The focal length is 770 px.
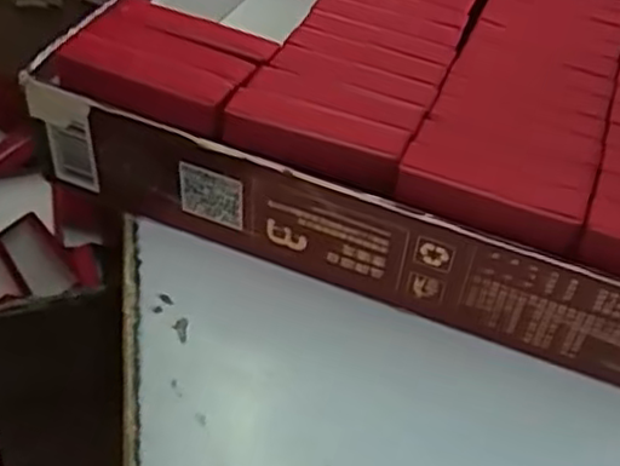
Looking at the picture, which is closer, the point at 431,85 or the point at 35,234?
the point at 431,85

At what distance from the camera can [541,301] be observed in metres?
0.361

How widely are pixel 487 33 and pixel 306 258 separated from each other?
165 mm

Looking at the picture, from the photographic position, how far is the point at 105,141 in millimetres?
413

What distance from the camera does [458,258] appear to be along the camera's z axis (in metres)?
0.364

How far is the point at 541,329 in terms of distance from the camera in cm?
37.4

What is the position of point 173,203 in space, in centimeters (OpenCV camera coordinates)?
(-7.2, -1.6, 42.6)

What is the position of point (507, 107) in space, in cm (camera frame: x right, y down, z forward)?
(10.0, -6.4, 38.0)

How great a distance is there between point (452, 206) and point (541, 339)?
0.087 metres

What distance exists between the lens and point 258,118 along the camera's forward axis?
36.9 centimetres

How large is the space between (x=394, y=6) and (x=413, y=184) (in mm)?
150

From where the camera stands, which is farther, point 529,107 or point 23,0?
point 23,0

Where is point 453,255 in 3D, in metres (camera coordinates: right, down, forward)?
(0.069, 0.011, 0.364)

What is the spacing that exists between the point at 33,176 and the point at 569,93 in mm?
630

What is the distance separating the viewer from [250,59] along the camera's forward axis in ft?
1.306

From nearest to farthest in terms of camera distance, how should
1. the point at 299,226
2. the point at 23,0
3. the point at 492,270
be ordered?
the point at 492,270 → the point at 299,226 → the point at 23,0

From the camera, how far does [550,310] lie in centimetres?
36.3

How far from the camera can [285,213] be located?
39.4cm

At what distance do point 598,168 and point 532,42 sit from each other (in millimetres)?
105

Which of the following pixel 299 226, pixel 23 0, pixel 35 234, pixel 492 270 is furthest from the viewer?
pixel 23 0

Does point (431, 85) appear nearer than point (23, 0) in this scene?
Yes

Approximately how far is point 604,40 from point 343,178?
0.635 ft

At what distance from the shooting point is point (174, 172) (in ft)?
1.339
